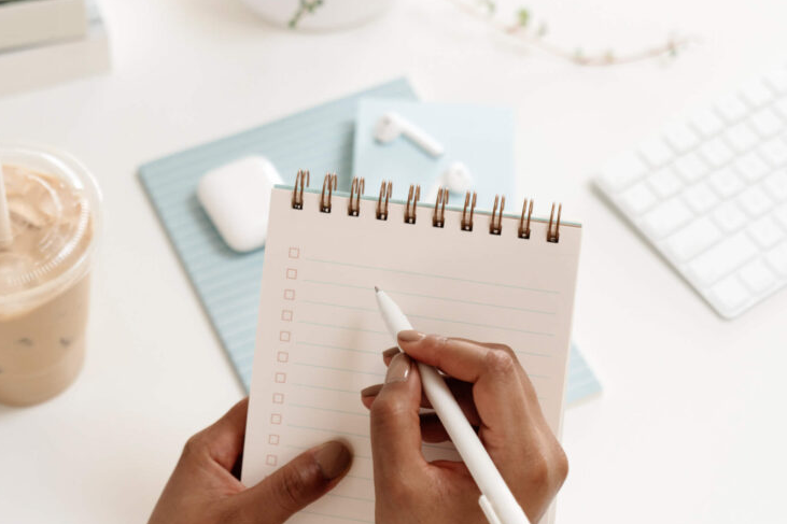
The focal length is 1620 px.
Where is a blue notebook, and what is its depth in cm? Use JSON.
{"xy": [243, 270], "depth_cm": 89.0}
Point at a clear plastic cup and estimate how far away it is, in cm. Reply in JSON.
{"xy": [13, 277], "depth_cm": 76.2}
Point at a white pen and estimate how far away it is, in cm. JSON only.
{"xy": [477, 462], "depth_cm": 65.9}
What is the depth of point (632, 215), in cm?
92.0
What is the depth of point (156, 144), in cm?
94.6
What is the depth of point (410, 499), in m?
0.670
